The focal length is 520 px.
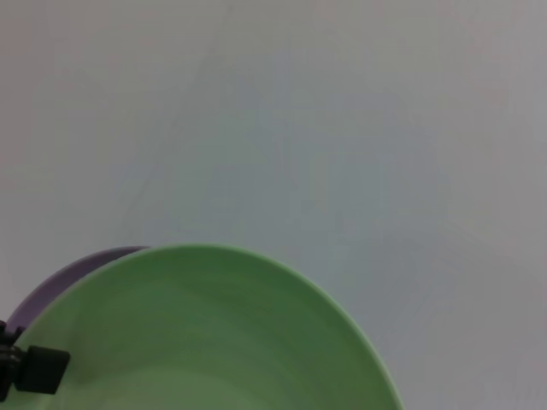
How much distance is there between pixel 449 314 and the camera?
519 millimetres

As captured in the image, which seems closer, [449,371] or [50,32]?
[449,371]

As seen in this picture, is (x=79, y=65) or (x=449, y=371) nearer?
(x=449, y=371)

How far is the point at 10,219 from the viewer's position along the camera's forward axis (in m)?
0.618

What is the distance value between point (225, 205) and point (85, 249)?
0.553ft

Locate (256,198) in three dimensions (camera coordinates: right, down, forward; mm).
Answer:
(-25, -9, 581)

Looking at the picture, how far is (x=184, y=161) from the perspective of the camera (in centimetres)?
60.6

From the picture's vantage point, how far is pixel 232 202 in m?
0.585

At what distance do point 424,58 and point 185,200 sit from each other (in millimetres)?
312

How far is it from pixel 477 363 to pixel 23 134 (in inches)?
22.68

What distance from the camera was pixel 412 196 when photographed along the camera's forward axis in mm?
552

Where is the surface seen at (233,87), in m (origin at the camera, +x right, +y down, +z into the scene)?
(-0.054, -0.142, 0.618)

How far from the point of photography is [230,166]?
59.5cm

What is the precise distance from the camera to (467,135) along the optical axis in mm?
553

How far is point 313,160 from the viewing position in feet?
1.902

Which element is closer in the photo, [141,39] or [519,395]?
[519,395]

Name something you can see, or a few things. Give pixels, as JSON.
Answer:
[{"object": "mint plate", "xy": [206, 334]}]

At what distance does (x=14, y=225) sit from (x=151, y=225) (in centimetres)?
16.7
